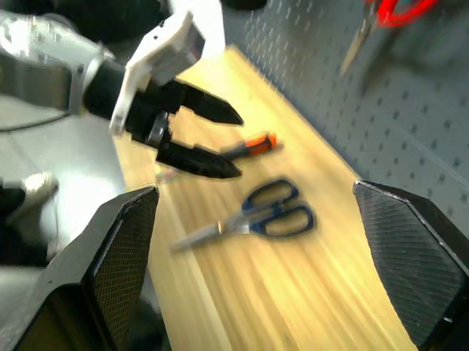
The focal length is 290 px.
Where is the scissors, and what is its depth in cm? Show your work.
Pixel: (281, 210)
Endpoints: (171, 248), (302, 201)
Apparent size = √((302 - 171)² + (248 - 201)²) = 139 px
Real size ≈ 16.9 cm
Depth = focal length · real size / apparent size = 290 · 16.9 / 139 = 35.3 cm
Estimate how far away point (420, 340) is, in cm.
6.9
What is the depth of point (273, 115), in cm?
46.8
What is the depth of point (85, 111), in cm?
25.0
